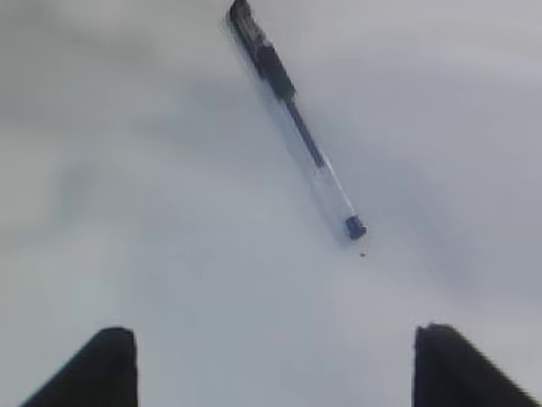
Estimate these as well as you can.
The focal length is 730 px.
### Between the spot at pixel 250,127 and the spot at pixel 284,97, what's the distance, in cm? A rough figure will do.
Close to 2 centimeters.

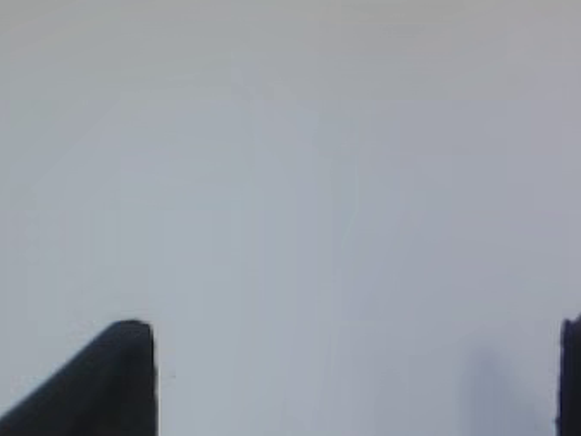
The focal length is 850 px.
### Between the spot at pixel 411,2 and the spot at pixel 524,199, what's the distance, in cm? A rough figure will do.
Close to 14 centimeters.

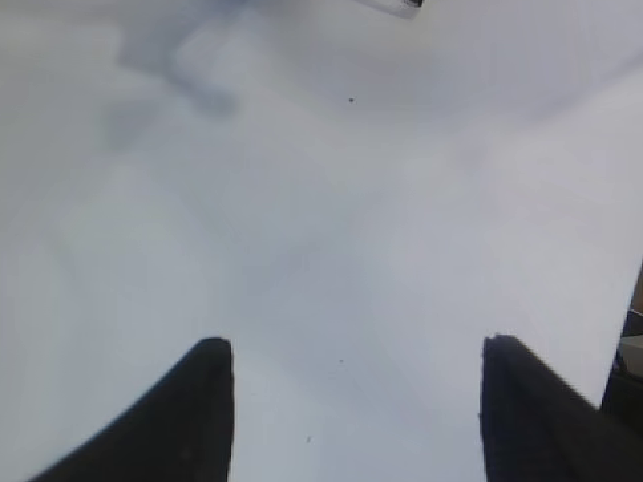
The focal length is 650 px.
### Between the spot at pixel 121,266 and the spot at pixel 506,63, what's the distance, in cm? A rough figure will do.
Close to 21 centimeters.

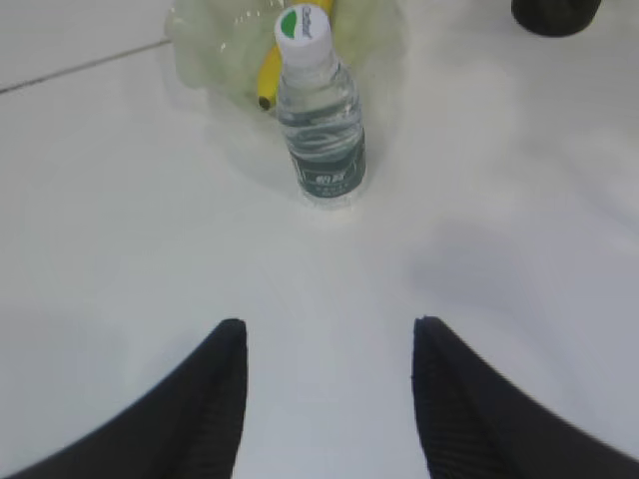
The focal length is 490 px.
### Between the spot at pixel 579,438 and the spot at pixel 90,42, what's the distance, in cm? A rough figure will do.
Close to 61 centimeters.

